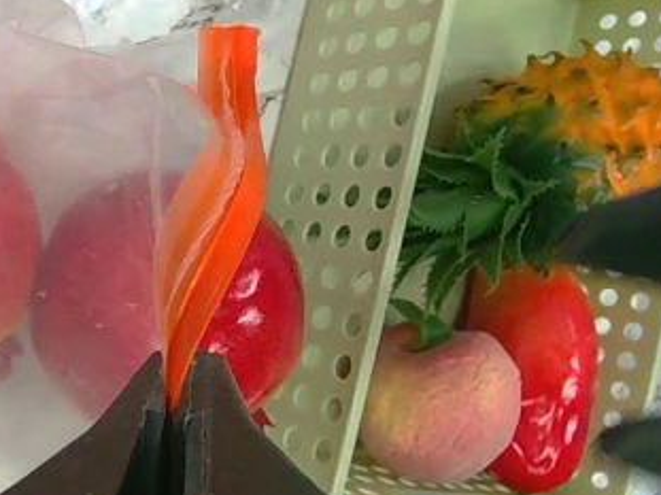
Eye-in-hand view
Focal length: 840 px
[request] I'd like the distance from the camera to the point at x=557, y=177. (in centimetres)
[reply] 35.0 centimetres.
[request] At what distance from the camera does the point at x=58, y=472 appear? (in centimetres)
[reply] 8.6 centimetres.
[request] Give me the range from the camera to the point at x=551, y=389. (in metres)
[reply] 0.399 metres.
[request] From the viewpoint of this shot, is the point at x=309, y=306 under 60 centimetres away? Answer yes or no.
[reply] Yes.
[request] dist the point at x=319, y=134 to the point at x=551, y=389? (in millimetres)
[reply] 170 millimetres.
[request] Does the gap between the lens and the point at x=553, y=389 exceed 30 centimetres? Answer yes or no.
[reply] Yes.
